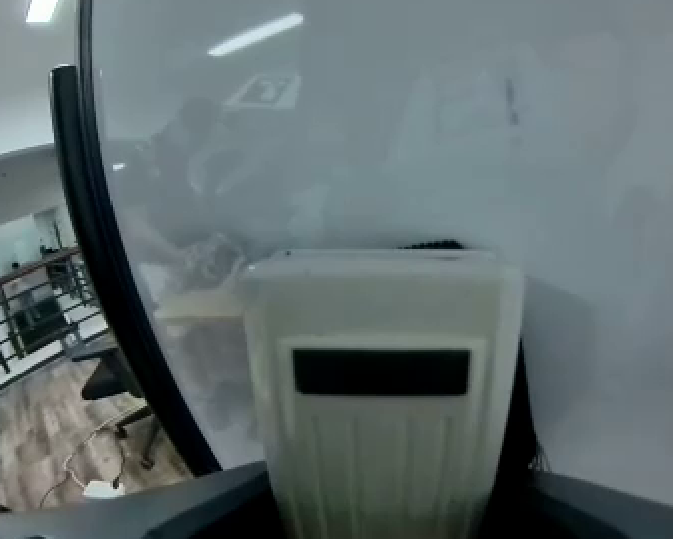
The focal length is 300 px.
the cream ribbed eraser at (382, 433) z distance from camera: 5.7 centimeters.
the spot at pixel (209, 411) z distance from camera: 18.5 centimeters.
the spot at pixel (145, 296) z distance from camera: 17.7 centimeters.
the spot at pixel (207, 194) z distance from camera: 11.7 centimeters.
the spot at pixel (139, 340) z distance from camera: 19.4 centimeters.
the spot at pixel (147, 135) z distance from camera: 12.9 centimeters.
